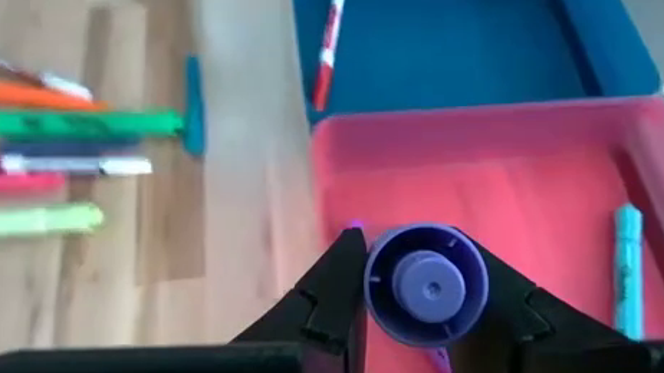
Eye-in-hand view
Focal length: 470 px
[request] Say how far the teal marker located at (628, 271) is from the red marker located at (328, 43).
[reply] roughly 27.4 centimeters
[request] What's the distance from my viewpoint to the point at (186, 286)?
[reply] roughly 30.0 centimeters
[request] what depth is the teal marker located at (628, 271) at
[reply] roughly 30.5 centimeters
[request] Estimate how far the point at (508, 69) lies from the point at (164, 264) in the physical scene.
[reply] roughly 30.9 centimeters
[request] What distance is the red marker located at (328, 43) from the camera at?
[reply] roughly 36.7 centimeters
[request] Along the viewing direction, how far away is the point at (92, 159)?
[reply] roughly 32.1 centimeters
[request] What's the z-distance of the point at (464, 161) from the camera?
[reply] roughly 34.5 centimeters
